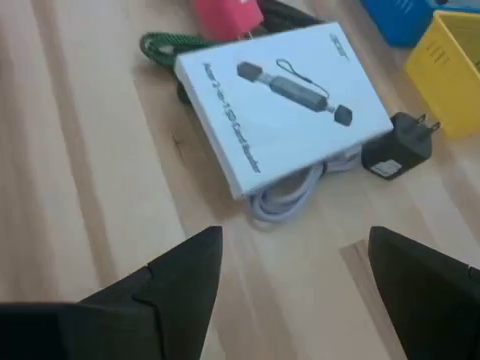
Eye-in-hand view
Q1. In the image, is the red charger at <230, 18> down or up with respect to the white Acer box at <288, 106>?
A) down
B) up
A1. B

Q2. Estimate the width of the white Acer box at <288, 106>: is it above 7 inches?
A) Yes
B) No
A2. B

